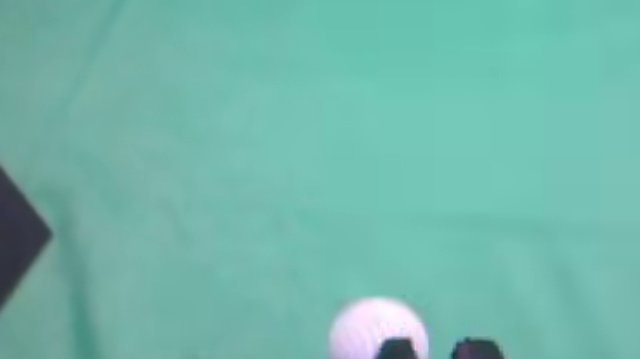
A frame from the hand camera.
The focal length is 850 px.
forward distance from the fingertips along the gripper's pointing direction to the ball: 165 millimeters
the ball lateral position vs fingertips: 21 millimeters to the left
